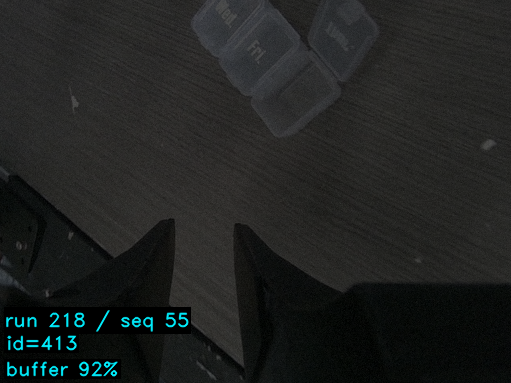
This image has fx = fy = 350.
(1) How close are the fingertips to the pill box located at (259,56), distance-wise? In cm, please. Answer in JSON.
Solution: {"result_cm": 9.7}
